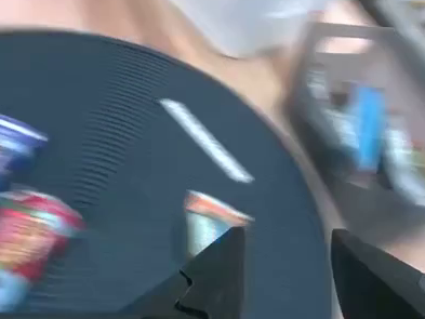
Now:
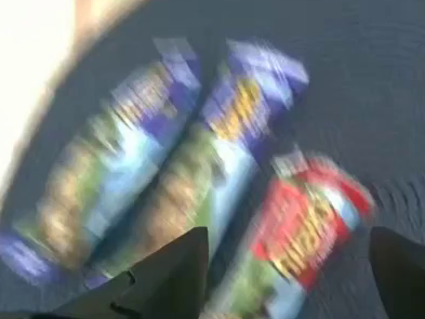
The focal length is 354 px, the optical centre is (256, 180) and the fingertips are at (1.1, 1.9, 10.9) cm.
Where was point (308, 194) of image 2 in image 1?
[31, 215]
